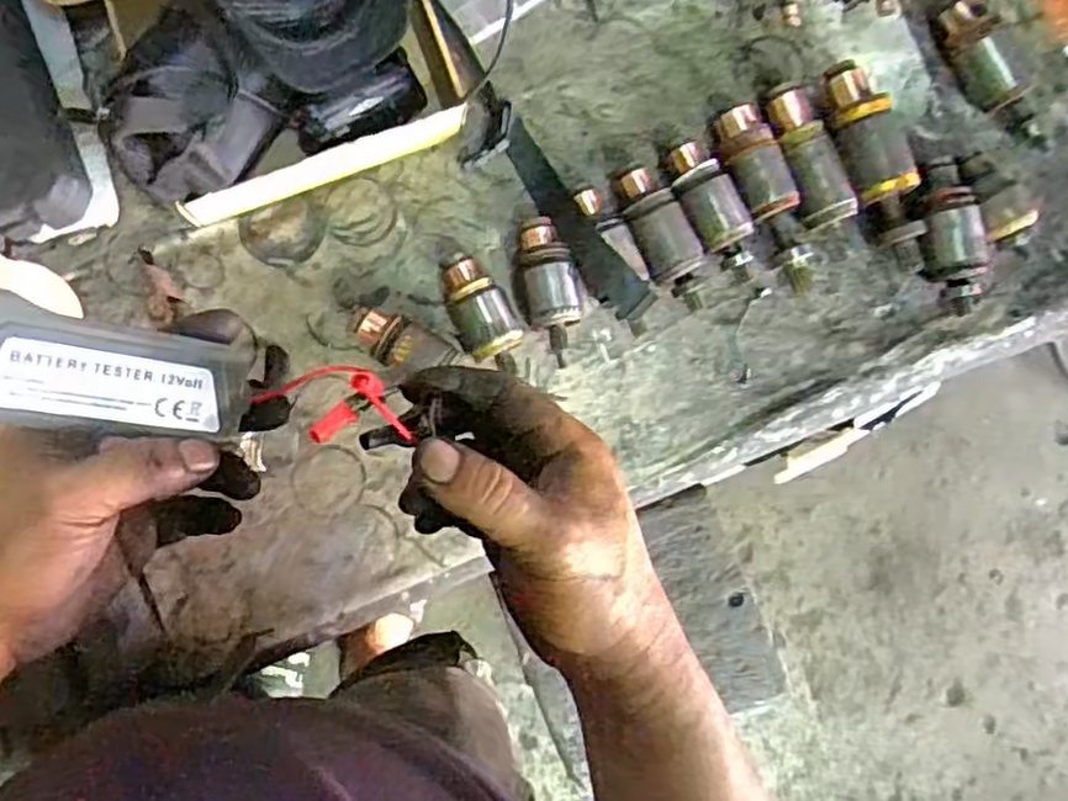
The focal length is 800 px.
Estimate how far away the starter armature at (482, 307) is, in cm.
75.7
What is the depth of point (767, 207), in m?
0.753
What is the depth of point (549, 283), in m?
0.735
